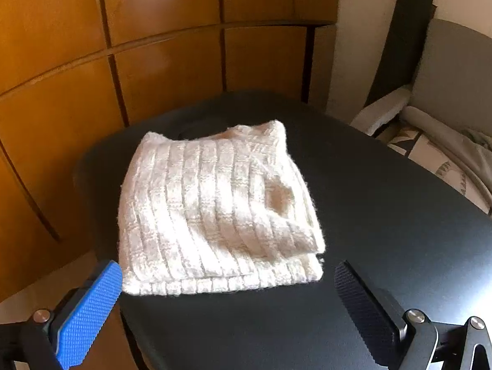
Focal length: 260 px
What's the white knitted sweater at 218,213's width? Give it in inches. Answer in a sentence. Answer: The white knitted sweater at 218,213 is roughly 9.6 inches across.
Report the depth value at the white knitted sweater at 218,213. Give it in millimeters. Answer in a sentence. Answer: The distance between the lens and the white knitted sweater at 218,213 is 295 millimeters.
